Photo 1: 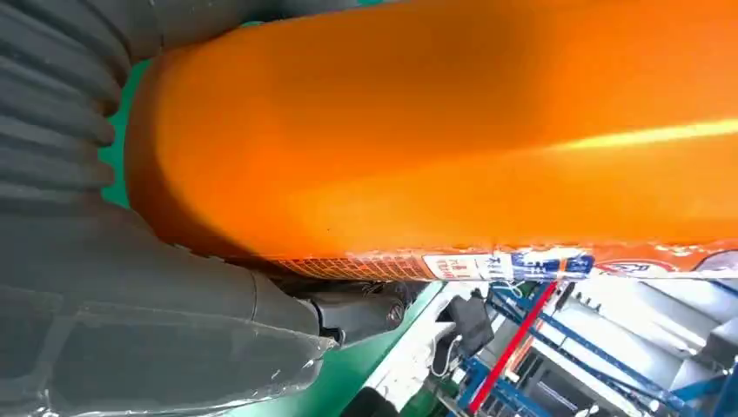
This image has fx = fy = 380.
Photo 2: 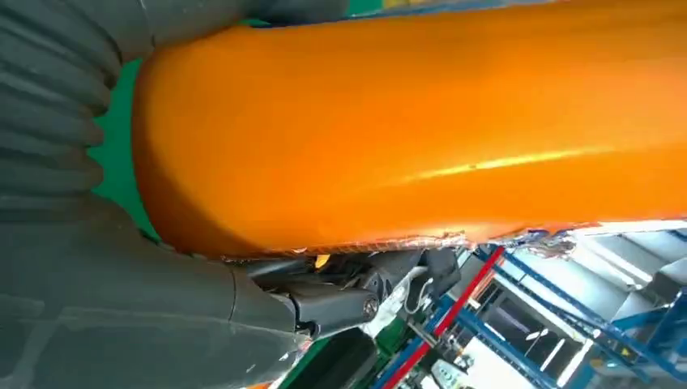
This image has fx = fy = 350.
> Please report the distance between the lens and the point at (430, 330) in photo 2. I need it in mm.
2358 millimetres, roughly.
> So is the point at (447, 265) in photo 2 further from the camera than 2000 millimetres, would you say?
No
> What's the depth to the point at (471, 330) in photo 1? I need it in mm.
986 millimetres, roughly.
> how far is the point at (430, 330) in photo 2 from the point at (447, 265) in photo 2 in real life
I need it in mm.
roughly 1525 millimetres
